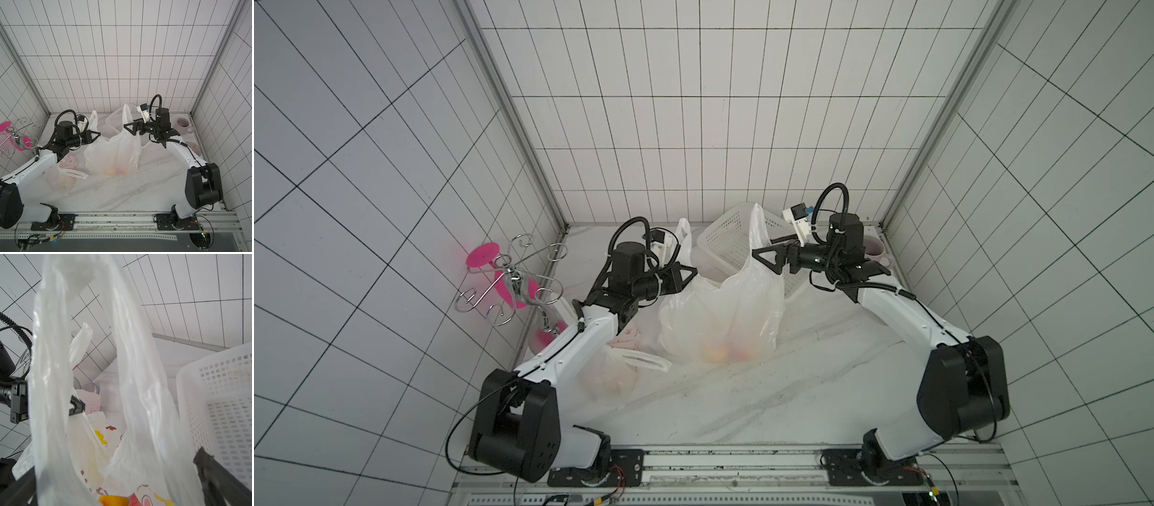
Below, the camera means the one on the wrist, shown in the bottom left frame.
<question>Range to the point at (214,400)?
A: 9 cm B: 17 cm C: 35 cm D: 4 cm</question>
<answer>C</answer>
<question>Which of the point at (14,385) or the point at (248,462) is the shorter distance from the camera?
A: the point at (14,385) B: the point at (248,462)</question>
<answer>A</answer>
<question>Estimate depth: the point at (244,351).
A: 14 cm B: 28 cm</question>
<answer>B</answer>
